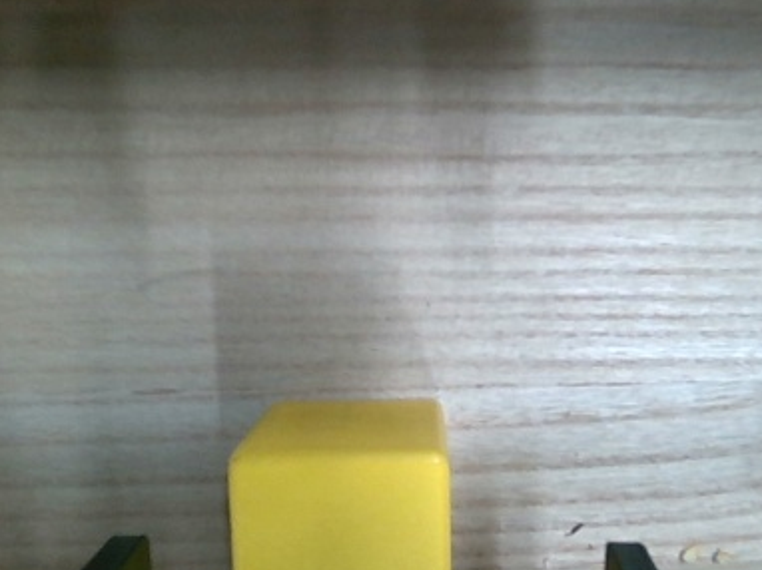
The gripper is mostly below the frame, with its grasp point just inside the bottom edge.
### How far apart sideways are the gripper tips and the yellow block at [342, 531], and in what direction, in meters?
Around 0.010 m left.

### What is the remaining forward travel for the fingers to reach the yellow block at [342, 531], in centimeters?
It's 1.1 cm.

